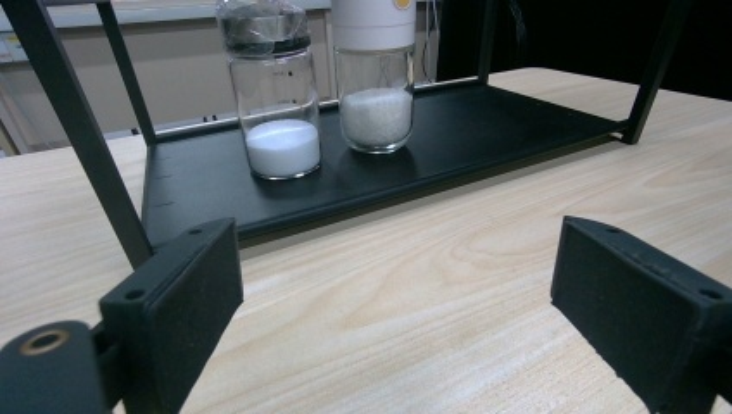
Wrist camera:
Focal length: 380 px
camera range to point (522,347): 154 mm
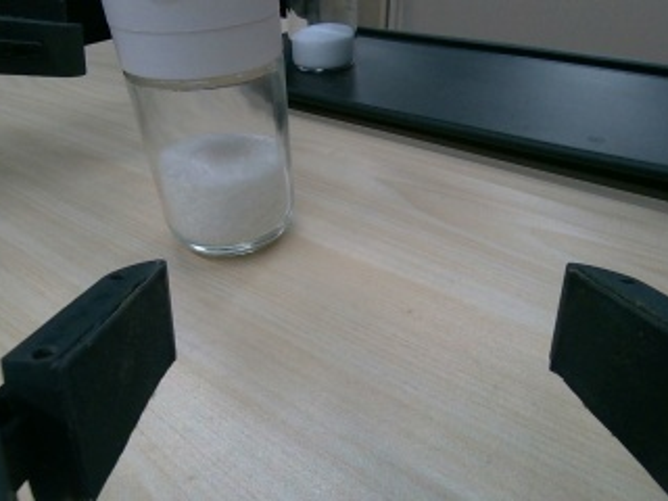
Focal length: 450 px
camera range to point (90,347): 64 mm
